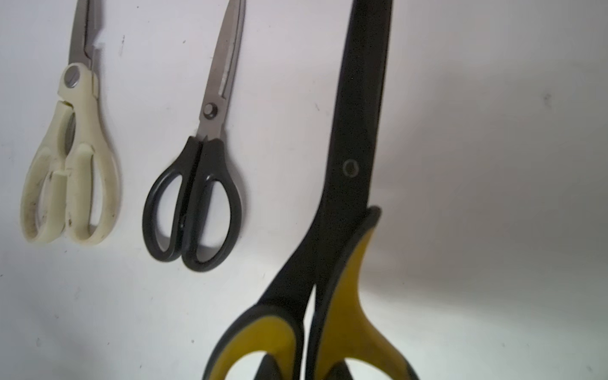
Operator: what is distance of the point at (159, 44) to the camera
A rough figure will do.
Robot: about 8 in
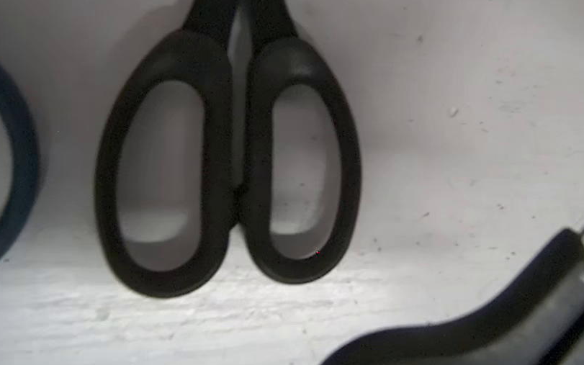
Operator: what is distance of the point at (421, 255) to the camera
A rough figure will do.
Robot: about 6 in
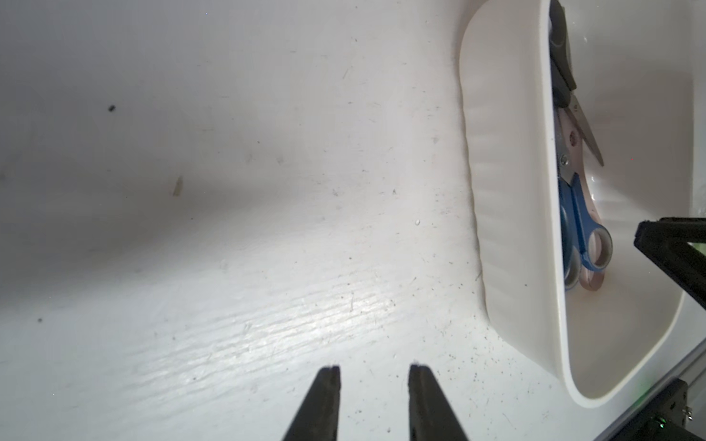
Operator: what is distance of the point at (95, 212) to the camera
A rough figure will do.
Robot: about 5 in
